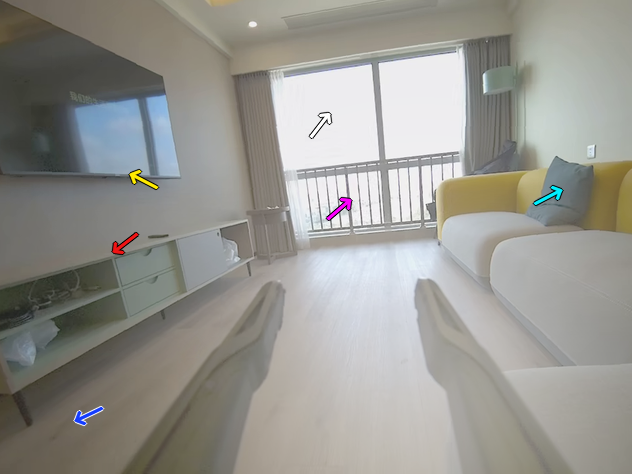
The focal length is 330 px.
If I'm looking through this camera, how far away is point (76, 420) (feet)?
3.7 ft from the camera.
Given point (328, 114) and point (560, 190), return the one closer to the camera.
Point (560, 190) is closest.
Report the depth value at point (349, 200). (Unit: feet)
Approximately 11.9 ft.
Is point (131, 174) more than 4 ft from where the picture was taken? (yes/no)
Yes.
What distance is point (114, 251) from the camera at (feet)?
The camera is 4.9 ft from point (114, 251).
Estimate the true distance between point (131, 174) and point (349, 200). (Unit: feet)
~7.1 ft
